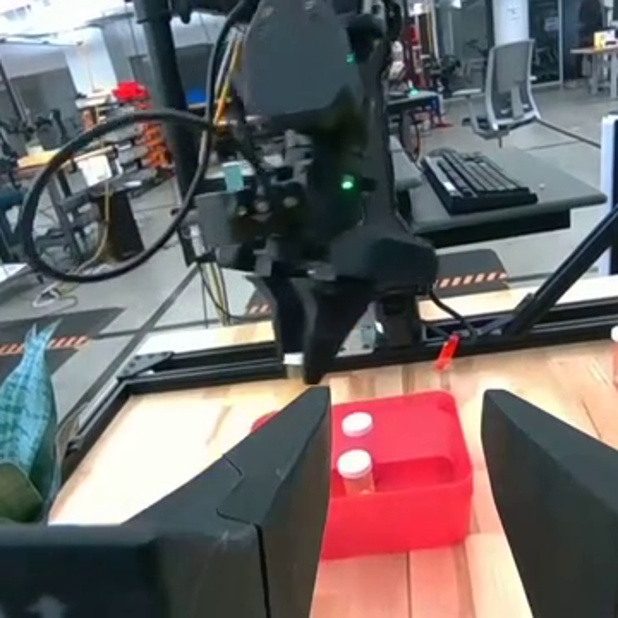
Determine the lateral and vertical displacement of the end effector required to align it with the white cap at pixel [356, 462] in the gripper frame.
Go 1.3 centimeters to the left and 20.0 centimeters down.
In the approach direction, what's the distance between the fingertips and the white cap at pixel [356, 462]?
Around 27.0 centimeters to go.
